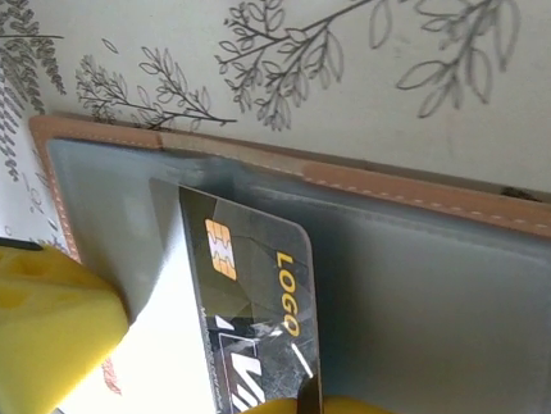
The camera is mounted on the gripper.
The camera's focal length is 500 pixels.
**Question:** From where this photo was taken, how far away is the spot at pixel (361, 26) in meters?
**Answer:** 0.079

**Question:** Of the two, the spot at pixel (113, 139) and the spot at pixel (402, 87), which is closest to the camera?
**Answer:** spot at pixel (402, 87)

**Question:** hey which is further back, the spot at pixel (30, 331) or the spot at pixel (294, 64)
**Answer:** spot at pixel (30, 331)

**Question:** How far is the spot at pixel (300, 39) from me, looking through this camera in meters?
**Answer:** 0.087

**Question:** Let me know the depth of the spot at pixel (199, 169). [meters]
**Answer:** 0.112

